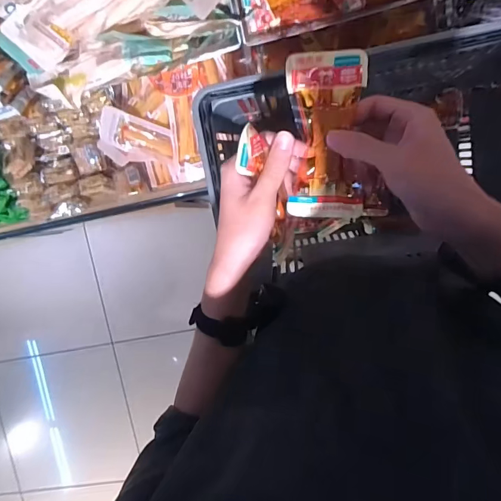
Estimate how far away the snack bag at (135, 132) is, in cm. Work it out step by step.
Edge pixels: (98, 126), (173, 157)
Physical size ~ 16.1 cm
Apparent size = sqrt((173 - 98)**2 + (157 - 126)**2) = 81 px
Focal length ~ 390 px
Distance = focal length * physical size / apparent size = 390 * 16.1 / 81 = 77.5 cm
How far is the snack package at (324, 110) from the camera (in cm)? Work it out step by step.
Edge pixels: (327, 51), (327, 218)
Physical size ~ 15.2 cm
Apparent size = 218 - 51 = 167 px
Distance = focal length * physical size / apparent size = 390 * 15.2 / 167 = 35.5 cm
